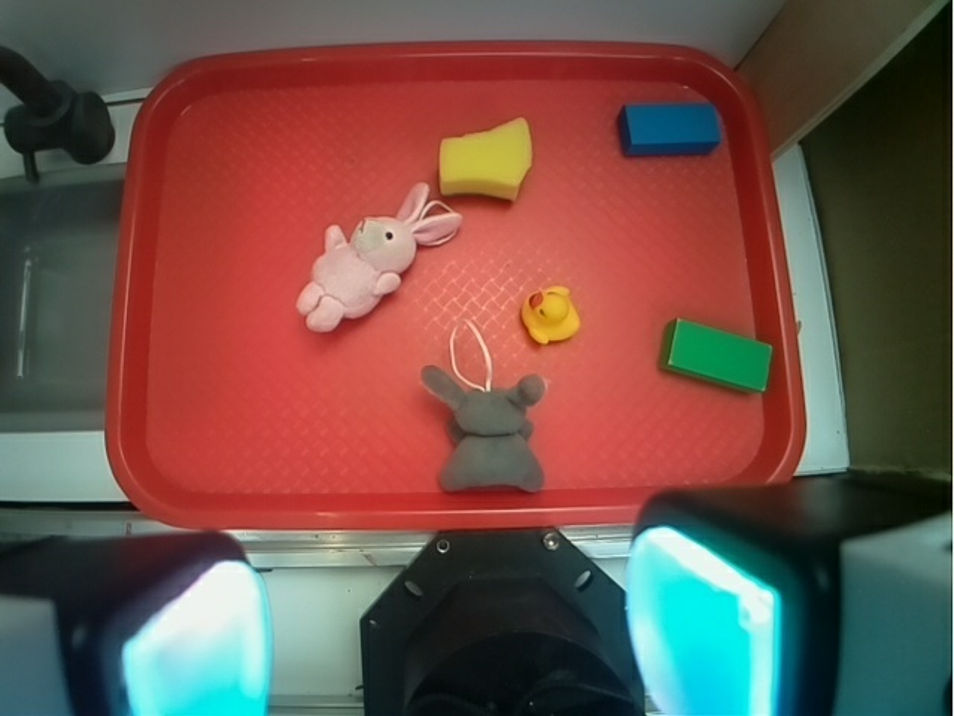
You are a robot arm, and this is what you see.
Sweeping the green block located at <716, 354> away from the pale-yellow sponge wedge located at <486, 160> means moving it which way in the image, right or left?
right
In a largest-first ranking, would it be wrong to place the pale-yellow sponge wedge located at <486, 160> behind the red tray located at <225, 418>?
no
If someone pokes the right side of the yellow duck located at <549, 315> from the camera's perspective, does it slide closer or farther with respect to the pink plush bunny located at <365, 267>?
closer
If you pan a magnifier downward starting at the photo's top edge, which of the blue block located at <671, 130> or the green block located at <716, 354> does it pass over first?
the blue block
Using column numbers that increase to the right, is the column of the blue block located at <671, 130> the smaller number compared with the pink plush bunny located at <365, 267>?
no
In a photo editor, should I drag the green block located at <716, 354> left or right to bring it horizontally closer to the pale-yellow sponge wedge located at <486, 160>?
left
